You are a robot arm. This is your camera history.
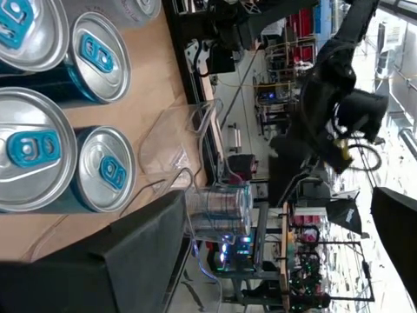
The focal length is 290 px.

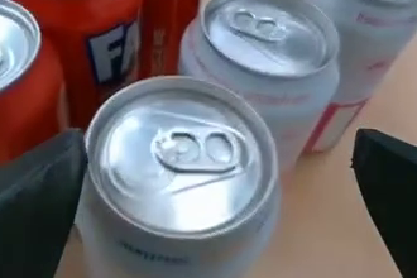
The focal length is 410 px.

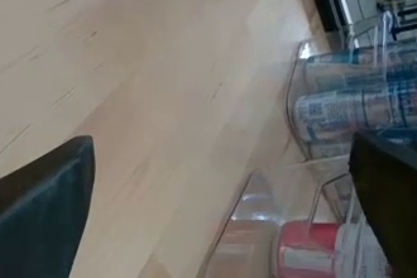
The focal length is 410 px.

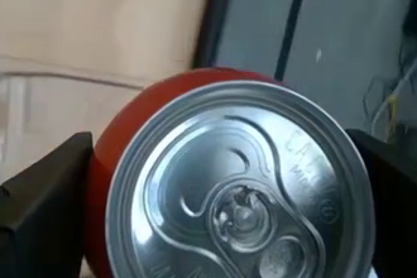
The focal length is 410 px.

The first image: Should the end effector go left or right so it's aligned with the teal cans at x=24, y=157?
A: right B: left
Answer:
B
